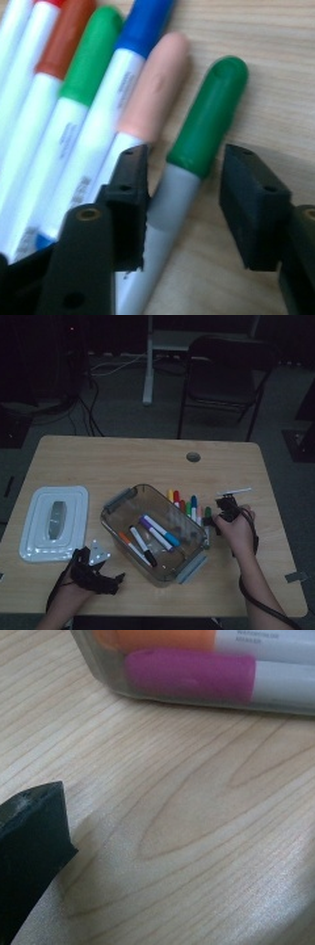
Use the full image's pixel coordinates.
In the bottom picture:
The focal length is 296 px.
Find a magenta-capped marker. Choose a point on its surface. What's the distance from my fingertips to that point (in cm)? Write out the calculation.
Where the fingertips would meet: pixel (210, 804), depth ≈ 11.4 cm
Magenta-capped marker: pixel (189, 676), depth ≈ 10.5 cm
Forward = object depth − fingertip depth = 10.5 − 11.4 = -0.9 cm
Right of the fingertips ≈ -0.8 cm
Down from the fingertips ≈ -4.6 cm
Straight-line distance = √(forward² + right² + down²) = √((-0.9)² + (-0.8)² + (-4.6)²) = 4.8 cm
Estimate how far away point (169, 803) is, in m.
0.105
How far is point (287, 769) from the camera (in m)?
0.111
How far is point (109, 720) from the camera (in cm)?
11.9
